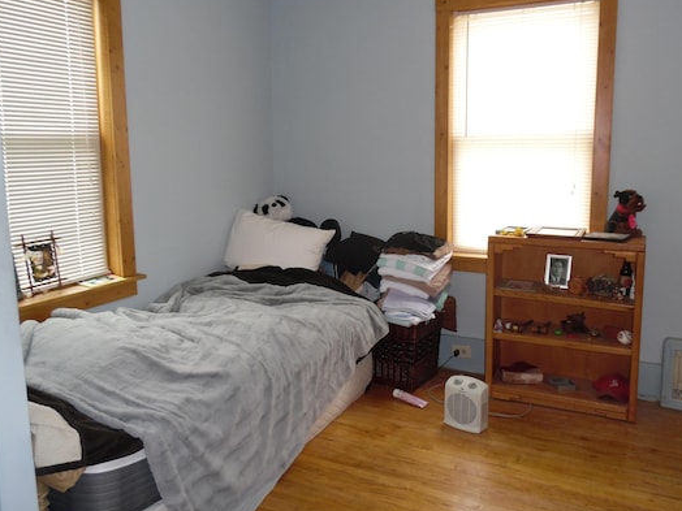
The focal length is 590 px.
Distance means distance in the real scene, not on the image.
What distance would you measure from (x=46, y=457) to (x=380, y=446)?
1.59m

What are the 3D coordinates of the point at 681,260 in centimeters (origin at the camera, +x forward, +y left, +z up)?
(313, -181, -3)

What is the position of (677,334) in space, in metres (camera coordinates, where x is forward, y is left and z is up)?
(3.19, -1.82, -0.43)

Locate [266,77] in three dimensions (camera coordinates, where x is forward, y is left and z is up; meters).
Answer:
(4.05, 0.52, 1.24)

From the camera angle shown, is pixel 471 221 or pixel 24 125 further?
pixel 471 221

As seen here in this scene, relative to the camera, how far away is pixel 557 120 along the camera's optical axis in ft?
10.9

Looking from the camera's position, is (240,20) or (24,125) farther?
(240,20)

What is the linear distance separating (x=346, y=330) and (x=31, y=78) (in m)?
1.84

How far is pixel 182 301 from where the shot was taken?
3163 millimetres

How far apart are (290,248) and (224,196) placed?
0.56m

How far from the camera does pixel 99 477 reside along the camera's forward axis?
5.68 feet

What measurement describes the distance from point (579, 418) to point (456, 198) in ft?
4.71

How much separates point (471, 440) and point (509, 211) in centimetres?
138

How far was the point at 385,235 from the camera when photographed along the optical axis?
3.87 meters

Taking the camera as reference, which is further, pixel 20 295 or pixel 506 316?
pixel 506 316

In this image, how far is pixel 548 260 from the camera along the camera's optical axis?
319cm

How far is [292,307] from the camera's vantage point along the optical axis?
3.04m

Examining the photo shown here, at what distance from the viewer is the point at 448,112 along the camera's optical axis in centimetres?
355

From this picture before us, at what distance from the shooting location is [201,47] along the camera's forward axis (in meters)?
3.45

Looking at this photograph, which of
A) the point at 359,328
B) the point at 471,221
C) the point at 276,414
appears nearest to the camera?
the point at 276,414

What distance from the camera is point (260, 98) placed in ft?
13.2

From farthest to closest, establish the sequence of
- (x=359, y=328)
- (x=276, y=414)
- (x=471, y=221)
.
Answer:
(x=471, y=221)
(x=359, y=328)
(x=276, y=414)

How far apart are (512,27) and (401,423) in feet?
7.49
